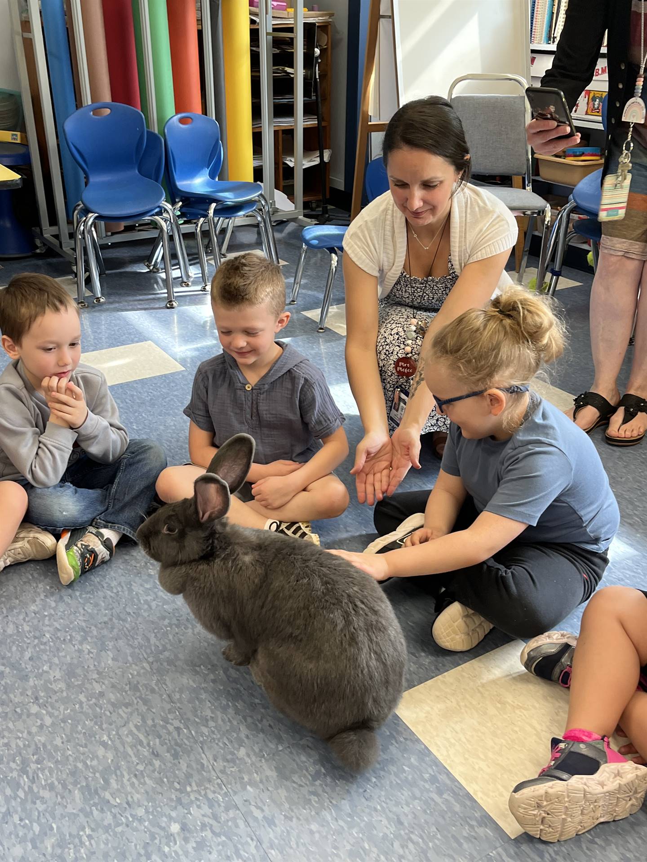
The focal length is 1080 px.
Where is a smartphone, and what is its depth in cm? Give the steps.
Location: (550, 107)
Edges: (526, 87), (576, 132)
Span in pixels = √((576 - 526)² + (132 - 87)²) = 67 px
Real span ≈ 14.0 cm
Distance from the camera = focal length · real span / span in pixels = 1080 · 14.0 / 67 = 225.7 cm
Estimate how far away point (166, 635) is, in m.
1.78
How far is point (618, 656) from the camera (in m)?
1.56
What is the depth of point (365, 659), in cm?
148.2
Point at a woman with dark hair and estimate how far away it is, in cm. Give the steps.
Location: (416, 285)
Edges: (371, 503), (447, 103)
Span in pixels = √((447 - 371)² + (503 - 103)²) = 407 px
Real span ≈ 79.7 cm
Distance from the camera = focal length · real span / span in pixels = 1080 · 79.7 / 407 = 211.5 cm
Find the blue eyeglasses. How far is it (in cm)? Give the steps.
Location: (480, 392)
Edges: (436, 402), (527, 386)
Span in pixels = √((527 - 436)² + (402 - 386)²) = 92 px
Real span ≈ 14.1 cm
Distance from the camera = focal length · real span / span in pixels = 1080 · 14.1 / 92 = 165.5 cm
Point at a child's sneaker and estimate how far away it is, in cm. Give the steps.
Location: (81, 552)
Edges: (59, 569), (104, 535)
Span in pixels = √((104 - 59)² + (569 - 535)²) = 56 px
Real span ≈ 9.9 cm
Distance from the camera = focal length · real span / span in pixels = 1080 · 9.9 / 56 = 190.9 cm
